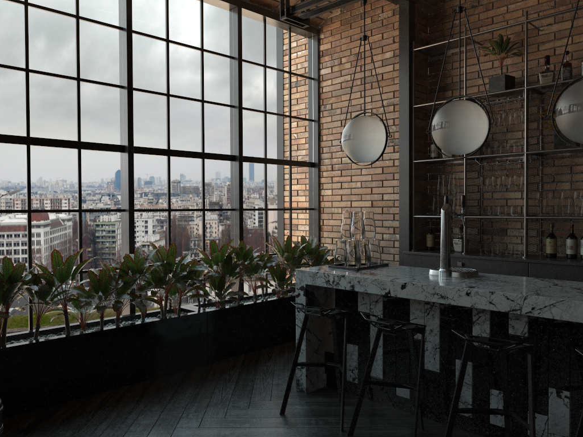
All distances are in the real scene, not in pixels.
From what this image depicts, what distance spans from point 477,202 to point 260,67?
270 cm

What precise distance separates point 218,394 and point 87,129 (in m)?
2.38

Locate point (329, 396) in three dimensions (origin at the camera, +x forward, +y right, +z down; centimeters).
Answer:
(361, 27, 127)

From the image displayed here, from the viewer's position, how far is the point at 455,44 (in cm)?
528

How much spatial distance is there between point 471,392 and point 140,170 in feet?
10.6

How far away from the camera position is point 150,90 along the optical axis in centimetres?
460

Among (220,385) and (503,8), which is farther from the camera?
(503,8)

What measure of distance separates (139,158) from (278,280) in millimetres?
1811

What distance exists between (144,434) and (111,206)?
204cm

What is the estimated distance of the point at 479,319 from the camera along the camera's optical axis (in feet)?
9.67

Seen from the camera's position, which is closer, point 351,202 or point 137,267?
point 137,267

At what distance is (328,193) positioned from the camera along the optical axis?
604 centimetres

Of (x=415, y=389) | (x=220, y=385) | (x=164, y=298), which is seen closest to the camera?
(x=415, y=389)

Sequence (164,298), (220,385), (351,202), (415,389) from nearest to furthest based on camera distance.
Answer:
(415,389)
(220,385)
(164,298)
(351,202)

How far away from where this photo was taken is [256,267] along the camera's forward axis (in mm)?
4875

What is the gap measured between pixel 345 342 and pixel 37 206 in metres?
2.58

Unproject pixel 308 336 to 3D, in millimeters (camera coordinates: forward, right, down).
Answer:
(3675, 120, 856)

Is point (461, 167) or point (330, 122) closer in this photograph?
point (461, 167)

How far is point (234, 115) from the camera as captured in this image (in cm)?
527

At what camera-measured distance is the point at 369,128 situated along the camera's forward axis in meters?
3.53

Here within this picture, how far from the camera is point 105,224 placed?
14.2 ft

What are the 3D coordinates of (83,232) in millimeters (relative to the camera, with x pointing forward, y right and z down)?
(4183, -1717, 115)

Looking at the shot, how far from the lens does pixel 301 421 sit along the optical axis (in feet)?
10.5
